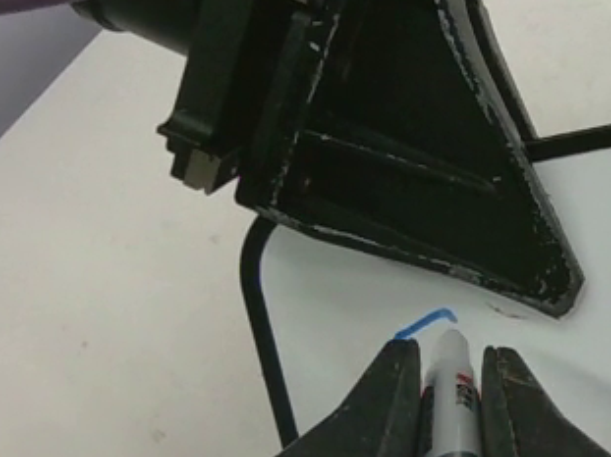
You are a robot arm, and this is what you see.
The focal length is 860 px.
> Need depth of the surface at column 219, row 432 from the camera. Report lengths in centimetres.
46 cm
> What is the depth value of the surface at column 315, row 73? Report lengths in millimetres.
192 mm
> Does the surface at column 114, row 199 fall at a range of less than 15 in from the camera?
no
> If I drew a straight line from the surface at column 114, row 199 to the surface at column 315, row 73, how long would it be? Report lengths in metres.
0.41 m
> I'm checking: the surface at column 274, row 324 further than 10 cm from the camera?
yes
